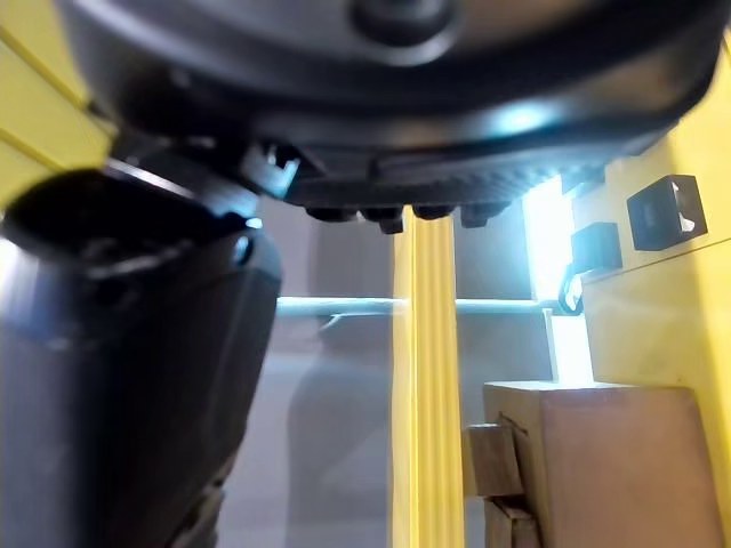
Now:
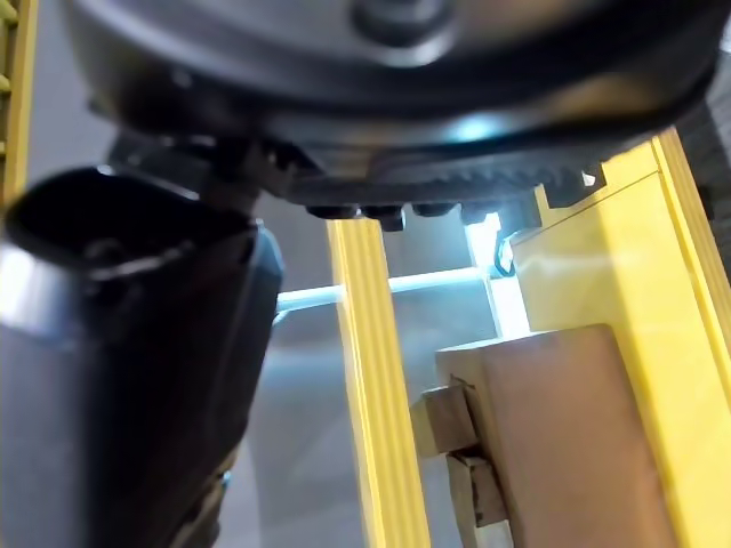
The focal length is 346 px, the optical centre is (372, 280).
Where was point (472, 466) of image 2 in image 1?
[514, 518]
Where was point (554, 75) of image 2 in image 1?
on the gripper
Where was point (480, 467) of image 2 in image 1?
[523, 521]
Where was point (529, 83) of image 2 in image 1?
on the gripper
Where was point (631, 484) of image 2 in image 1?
out of view
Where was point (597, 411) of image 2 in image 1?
[667, 485]
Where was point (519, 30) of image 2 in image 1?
on the gripper
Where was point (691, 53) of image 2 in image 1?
on the gripper
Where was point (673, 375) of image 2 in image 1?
out of view
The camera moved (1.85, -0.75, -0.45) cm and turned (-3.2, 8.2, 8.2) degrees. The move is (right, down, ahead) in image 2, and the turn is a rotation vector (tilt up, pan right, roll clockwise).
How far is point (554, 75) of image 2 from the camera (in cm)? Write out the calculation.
Match in image 1: it moves with the camera, so can't triangulate
Depth by eye ~ 4.6 cm
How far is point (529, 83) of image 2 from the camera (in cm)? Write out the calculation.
Match in image 1: it moves with the camera, so can't triangulate
Depth by eye ~ 4.6 cm
